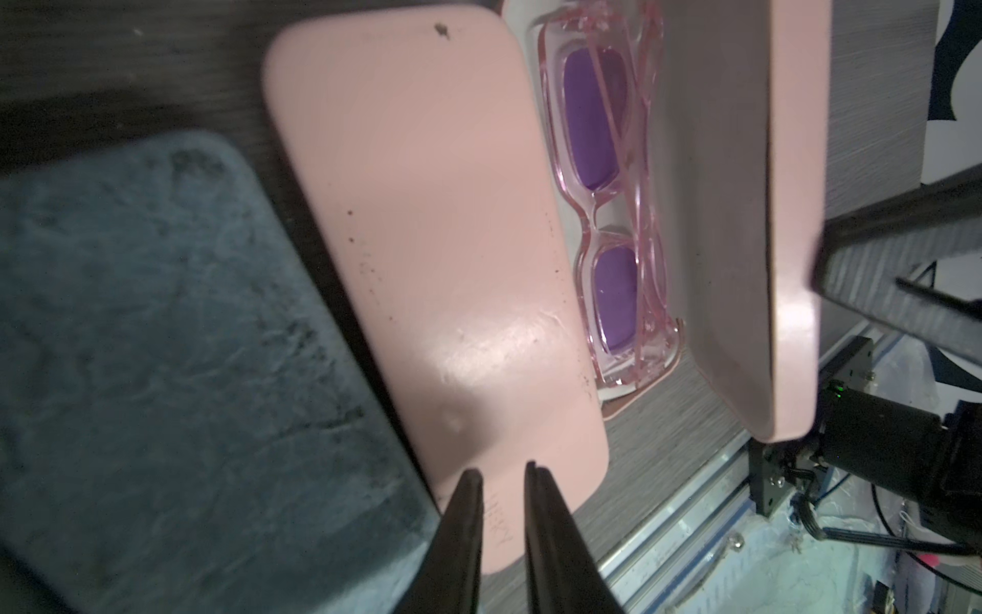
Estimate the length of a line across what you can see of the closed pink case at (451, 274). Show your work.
True size ≈ 6.3 cm
Opposite edges: (357, 315), (561, 228)
Size in the image = √((561 - 357)² + (315 - 228)²) = 222 px
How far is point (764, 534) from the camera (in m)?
0.29
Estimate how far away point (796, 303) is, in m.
0.10
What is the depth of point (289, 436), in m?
0.08
